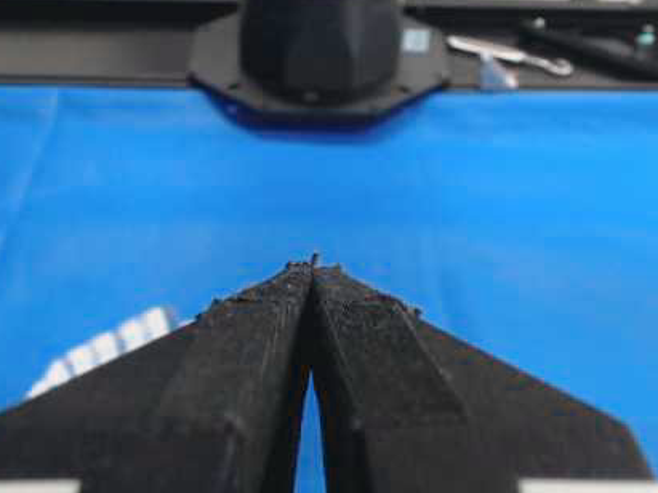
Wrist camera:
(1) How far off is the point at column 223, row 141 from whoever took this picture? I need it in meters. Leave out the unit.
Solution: 0.733
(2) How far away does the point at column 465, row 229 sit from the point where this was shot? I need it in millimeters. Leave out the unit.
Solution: 656
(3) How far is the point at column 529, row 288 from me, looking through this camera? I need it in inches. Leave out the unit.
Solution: 6.1
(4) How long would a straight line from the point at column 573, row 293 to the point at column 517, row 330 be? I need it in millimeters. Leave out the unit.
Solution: 53
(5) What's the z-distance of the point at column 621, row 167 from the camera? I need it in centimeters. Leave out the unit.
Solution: 72.4
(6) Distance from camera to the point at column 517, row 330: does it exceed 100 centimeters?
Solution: No.
